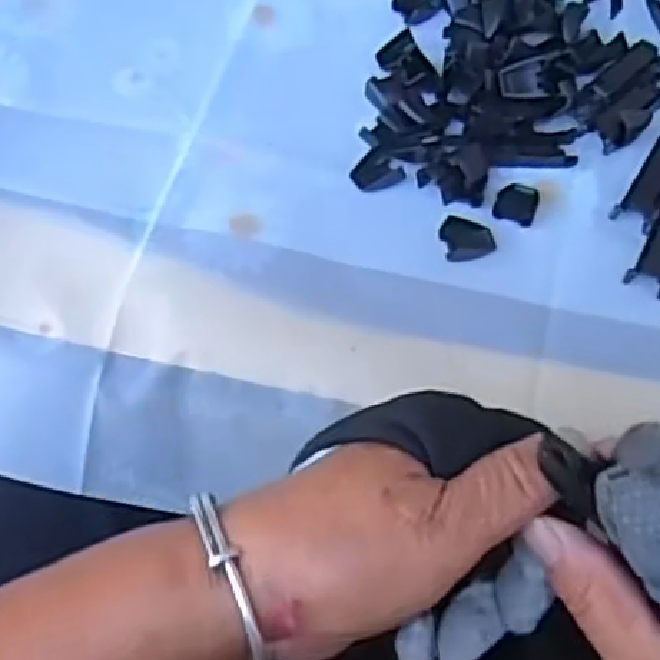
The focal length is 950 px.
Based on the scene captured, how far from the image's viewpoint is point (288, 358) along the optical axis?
0.401 meters

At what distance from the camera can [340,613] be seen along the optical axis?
0.260 metres

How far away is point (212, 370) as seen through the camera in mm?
402

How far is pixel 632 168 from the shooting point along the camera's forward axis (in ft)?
1.440

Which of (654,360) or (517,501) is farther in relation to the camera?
(654,360)

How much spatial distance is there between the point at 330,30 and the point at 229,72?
58 millimetres

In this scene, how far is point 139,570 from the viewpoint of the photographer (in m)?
0.266

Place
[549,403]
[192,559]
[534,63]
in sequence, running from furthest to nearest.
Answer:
[534,63] > [549,403] > [192,559]

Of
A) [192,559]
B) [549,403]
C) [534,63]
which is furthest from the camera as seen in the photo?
[534,63]

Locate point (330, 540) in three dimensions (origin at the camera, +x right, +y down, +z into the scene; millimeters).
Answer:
(0, 58, 263)

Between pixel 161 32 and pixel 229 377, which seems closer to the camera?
pixel 229 377

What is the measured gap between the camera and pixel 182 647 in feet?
0.856

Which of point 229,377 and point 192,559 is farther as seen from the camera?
point 229,377

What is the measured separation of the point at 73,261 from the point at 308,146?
122 millimetres

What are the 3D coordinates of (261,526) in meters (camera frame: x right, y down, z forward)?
(-0.019, 0.055, 0.270)

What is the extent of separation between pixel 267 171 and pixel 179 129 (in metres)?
0.051

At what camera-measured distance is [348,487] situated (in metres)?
0.269

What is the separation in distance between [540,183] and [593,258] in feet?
0.149

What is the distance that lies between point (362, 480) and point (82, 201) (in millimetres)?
235

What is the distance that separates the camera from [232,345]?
15.87 inches

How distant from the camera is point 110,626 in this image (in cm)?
26.2

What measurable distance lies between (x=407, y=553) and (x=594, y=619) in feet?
0.195

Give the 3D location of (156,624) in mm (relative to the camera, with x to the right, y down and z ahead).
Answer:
(-47, 80, 259)
